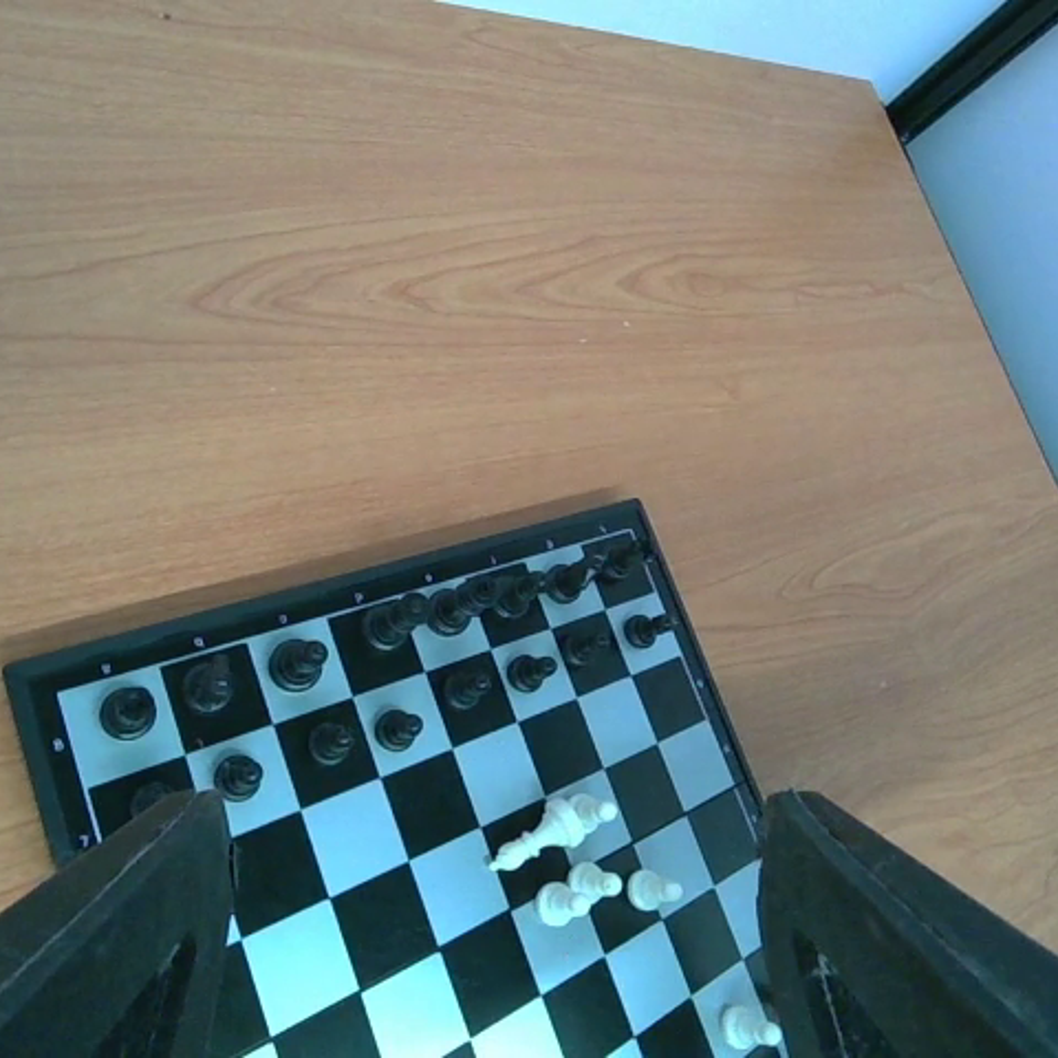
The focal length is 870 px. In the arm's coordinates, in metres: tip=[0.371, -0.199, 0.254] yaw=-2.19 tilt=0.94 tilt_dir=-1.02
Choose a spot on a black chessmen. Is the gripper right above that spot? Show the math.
Black chessmen: at (128, 710)
Spot straight below the gripper: (168, 879)
Error right in the picture ≈ -0.023 m
Error up in the picture ≈ 0.053 m
Picture right, in the arm's axes = (cos(yaw), sin(yaw)) = (cos(-2.19), sin(-2.19)) = (-0.580, -0.814)
Picture up, in the arm's axes = (-sin(yaw), cos(yaw)) = (0.814, -0.580)
Move = error right × picture right + error up × picture up = -0.023 × (-0.580, -0.814) + 0.053 × (0.814, -0.580) = (0.056, -0.012) m
Target = tip + move = (0.371, -0.199) + (0.056, -0.012) = (0.427, -0.211) m
Distance to move = √(0.056² + (-0.012)²) = 0.057 m
Lined up (within 0.02 m)? 0.057 ≥ 0.02, so no
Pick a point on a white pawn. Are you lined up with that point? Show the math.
White pawn: at (646, 891)
Spot straight below the gripper: (168, 879)
Error right in the picture ≈ 0.184 m
Error up in the picture ≈ -0.003 m
Picture right, in the arm's axes = (cos(yaw), sin(yaw)) = (cos(-2.19), sin(-2.19)) = (-0.580, -0.814)
Picture up, in the arm's axes = (-sin(yaw), cos(yaw)) = (0.814, -0.580)
Move = error right × picture right + error up × picture up = 0.184 × (-0.580, -0.814) + (-0.003) × (0.814, -0.580) = (-0.109, -0.148) m
Target = tip + move = (0.371, -0.199) + (-0.109, -0.148) = (0.262, -0.347) m
Distance to move = √((-0.109)² + (-0.148)²) = 0.184 m
Lined up (within 0.02 m)? 0.184 ≥ 0.02, so no
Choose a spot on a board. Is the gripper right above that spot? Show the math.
Board: at (378, 937)
Spot straight below the gripper: (168, 879)
Error right in the picture ≈ 0.071 m
Error up in the picture ≈ -0.018 m
Picture right, in the arm's axes = (cos(yaw), sin(yaw)) = (cos(-2.19), sin(-2.19)) = (-0.580, -0.814)
Picture up, in the arm's axes = (-sin(yaw), cos(yaw)) = (0.814, -0.580)
Move = error right × picture right + error up × picture up = 0.071 × (-0.580, -0.814) + (-0.018) × (0.814, -0.580) = (-0.056, -0.047) m
Target = tip + move = (0.371, -0.199) + (-0.056, -0.047) = (0.315, -0.246) m
Distance to move = √((-0.056)² + (-0.047)²) = 0.073 m
Lined up (within 0.02 m)? 0.073 ≥ 0.02, so no
